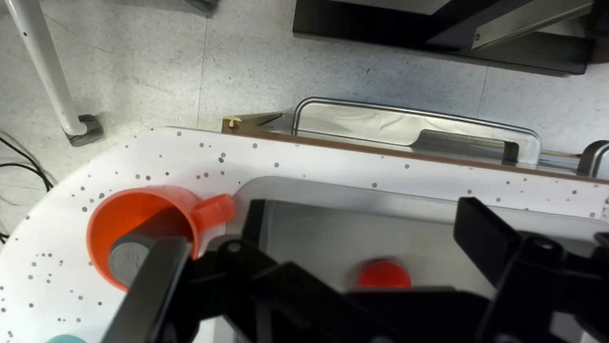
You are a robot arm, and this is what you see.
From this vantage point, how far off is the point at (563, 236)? ~8.7 inches
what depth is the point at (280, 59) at ~30.3 inches
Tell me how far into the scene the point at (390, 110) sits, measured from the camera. ~14.1 inches
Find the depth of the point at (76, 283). ~9.1 inches
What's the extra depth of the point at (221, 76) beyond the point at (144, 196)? ~22.5 inches
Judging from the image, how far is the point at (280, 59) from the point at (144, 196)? ~24.5 inches
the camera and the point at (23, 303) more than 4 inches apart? Yes
